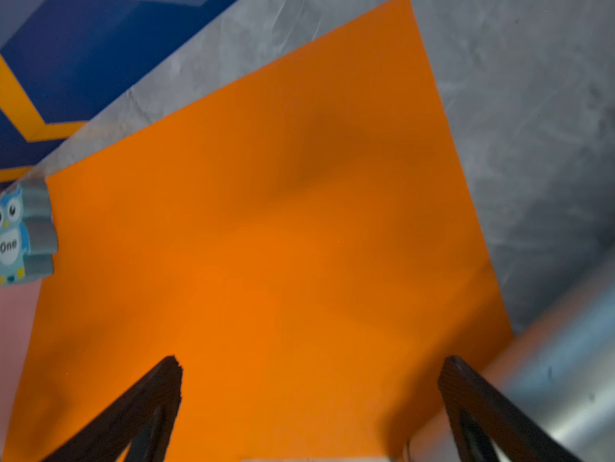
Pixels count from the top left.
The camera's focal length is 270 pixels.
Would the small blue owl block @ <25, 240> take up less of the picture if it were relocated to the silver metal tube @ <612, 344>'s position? no
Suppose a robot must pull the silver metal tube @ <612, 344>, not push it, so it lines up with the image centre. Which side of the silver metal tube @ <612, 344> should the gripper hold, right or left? left
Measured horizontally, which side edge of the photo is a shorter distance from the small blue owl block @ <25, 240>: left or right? left
